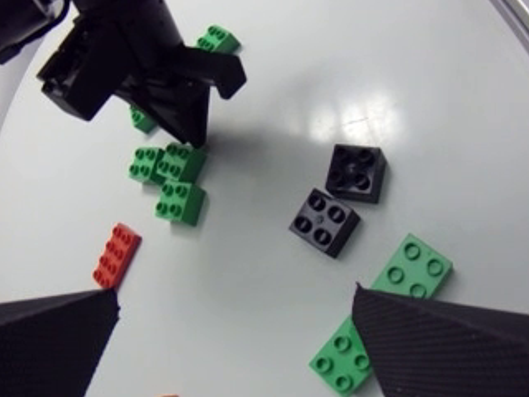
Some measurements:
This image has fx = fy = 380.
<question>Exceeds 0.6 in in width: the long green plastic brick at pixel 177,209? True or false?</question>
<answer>true</answer>
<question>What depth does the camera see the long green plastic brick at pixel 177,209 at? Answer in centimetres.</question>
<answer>29.4 cm</answer>
